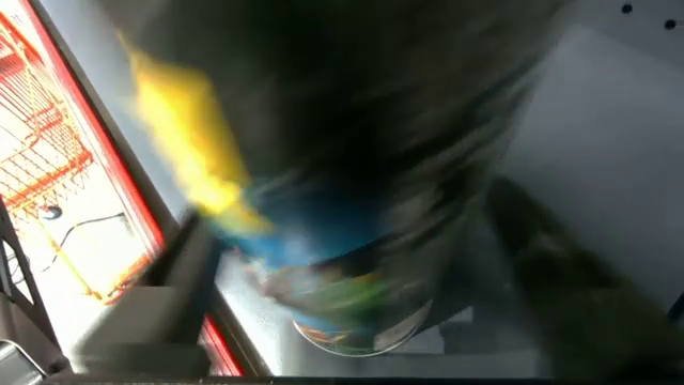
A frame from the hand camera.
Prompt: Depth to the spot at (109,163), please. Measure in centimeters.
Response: It's about 22.0 cm away.

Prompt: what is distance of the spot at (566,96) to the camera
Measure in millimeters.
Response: Roughly 213 mm from the viewpoint.

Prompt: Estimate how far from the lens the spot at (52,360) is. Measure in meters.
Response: Roughly 0.282 m from the viewpoint.

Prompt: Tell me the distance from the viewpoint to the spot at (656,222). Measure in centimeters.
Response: The spot at (656,222) sits about 16.8 cm away.

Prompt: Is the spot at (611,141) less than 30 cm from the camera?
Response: yes

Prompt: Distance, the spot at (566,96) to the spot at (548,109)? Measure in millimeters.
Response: ~16 mm

